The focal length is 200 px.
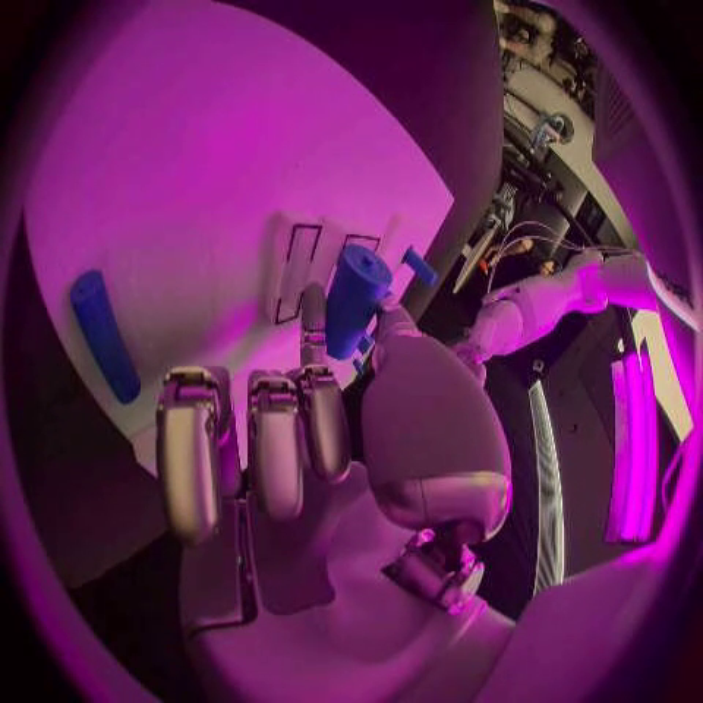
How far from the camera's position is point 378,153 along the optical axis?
0.105 meters

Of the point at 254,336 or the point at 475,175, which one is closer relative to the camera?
the point at 254,336

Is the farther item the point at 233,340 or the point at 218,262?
the point at 233,340

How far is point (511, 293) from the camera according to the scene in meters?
0.339

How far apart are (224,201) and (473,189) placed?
42.6 cm

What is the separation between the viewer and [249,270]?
0.318ft

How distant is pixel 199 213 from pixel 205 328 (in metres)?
0.053

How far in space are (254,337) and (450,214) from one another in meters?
0.331

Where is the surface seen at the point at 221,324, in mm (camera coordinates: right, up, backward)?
(-73, 13, -103)

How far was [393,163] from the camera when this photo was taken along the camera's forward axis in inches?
4.68

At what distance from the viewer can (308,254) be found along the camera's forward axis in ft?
0.345

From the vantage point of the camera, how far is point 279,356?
0.170 m

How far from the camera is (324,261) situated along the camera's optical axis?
0.382ft

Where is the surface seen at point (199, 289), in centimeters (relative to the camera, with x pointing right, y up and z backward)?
(-7.2, 2.5, -8.0)

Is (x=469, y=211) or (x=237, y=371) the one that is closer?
(x=237, y=371)

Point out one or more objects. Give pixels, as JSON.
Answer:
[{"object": "blue rod", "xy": [106, 333]}]

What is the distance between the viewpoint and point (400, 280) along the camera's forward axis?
274mm

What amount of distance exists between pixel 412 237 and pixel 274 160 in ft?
0.636
